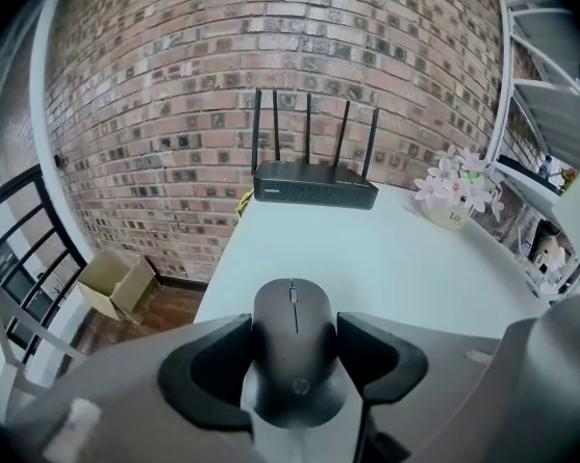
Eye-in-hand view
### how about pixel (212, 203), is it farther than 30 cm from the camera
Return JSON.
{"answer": true}

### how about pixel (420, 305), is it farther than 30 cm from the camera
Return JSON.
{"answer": false}

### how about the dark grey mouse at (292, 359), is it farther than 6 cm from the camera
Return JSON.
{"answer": true}

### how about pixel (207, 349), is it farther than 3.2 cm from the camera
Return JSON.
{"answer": true}

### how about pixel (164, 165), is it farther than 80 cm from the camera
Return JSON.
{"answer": false}

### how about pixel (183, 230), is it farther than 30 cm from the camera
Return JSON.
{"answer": true}

